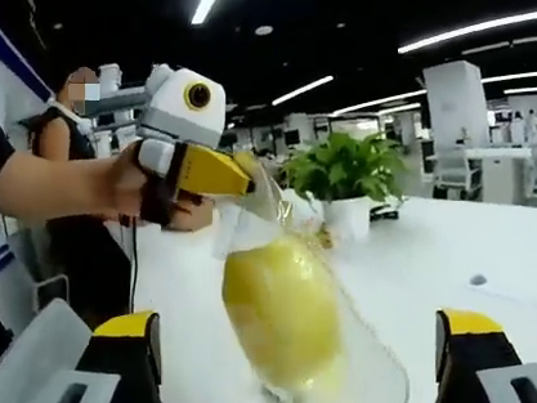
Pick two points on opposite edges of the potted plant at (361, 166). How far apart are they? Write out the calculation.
Actual span ≈ 27.7 cm
Endpoints: (322, 201), (391, 140)
Span in the image = √((391 − 322)² + (201 − 140)²) = 92 px
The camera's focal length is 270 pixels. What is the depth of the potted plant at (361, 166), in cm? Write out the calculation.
Depth = focal length × actual span ÷ span in the image = 270 × 27.7 ÷ 92 = 81.3 cm
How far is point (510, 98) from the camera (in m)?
4.078
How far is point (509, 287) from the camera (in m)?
0.370
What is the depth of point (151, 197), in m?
0.230
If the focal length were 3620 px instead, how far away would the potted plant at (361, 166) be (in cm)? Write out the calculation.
Depth = focal length × actual span ÷ span in the image = 3620 × 27.7 ÷ 92 = 1089.9 cm
